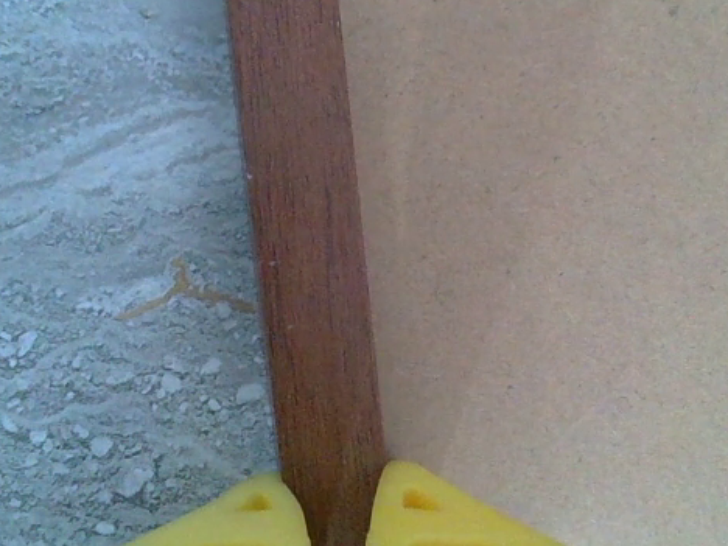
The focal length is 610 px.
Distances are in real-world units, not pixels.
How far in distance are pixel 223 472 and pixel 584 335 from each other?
0.07 metres

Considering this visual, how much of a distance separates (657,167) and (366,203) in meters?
0.05

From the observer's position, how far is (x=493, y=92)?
0.10 metres

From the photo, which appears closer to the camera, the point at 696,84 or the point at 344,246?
the point at 344,246

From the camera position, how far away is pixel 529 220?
0.345 ft

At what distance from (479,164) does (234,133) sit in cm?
4.0

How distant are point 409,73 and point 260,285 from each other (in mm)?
43

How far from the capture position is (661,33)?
10.8cm

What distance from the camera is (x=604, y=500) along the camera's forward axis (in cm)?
11.1

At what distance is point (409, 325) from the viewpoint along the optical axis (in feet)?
0.33

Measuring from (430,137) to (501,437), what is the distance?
0.05 metres

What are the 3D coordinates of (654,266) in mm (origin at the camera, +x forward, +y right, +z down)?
(110, 51, -1)

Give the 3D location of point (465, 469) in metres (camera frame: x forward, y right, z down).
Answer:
(0.105, 0.017, 0.034)

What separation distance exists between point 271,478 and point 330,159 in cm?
4.6

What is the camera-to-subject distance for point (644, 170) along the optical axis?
0.11 meters

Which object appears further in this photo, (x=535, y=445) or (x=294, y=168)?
(x=535, y=445)

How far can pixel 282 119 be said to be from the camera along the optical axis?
86mm

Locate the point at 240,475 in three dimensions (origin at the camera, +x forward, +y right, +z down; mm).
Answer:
(97, -20, 33)

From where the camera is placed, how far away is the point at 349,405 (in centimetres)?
9.0

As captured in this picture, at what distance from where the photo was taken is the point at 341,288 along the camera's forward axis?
0.09m
